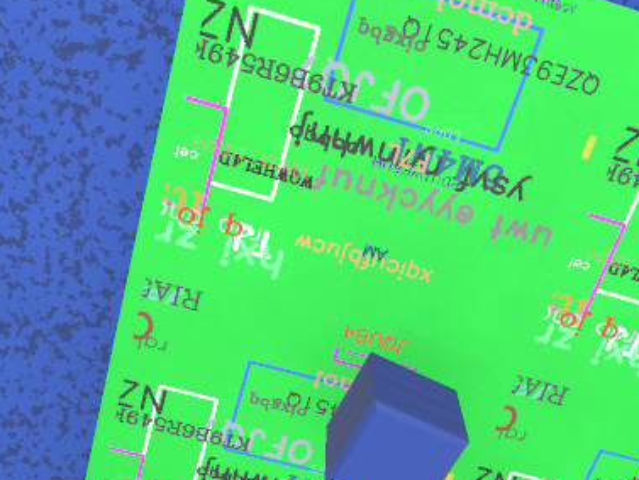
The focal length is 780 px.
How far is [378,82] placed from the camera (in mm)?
170

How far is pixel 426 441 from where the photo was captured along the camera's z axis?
0.17 meters

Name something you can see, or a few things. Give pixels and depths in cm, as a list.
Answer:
- cube (394, 436): 17.3 cm
- book (424, 241): 18.3 cm

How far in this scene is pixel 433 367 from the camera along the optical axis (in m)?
0.19

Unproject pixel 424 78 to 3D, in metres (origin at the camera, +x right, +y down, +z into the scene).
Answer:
(0.023, -0.035, 0.169)

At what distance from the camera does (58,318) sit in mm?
205

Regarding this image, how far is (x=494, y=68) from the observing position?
0.551 ft

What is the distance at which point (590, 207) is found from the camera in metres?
0.18

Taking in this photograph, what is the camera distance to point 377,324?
0.625ft

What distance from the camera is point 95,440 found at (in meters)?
0.20

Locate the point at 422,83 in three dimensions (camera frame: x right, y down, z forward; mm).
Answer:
(23, -34, 170)
